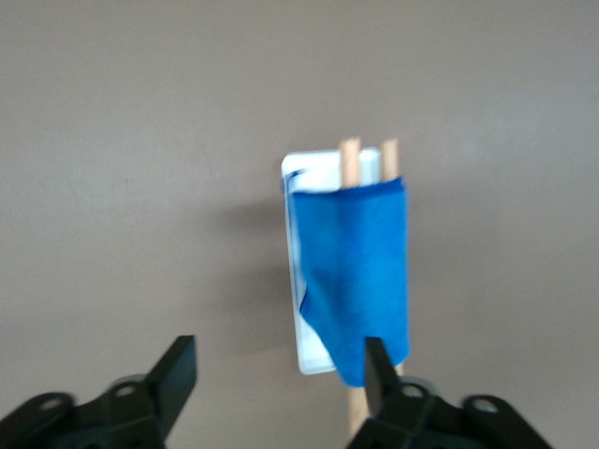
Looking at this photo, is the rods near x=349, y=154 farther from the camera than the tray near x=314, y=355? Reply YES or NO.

NO

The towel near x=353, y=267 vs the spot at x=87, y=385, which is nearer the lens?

the towel near x=353, y=267

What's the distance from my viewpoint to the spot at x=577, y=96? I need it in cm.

about 43.0 cm

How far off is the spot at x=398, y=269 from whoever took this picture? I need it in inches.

about 10.8 in

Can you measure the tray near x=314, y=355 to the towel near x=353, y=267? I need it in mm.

about 177 mm

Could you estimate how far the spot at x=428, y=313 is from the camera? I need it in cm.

about 42.6 cm

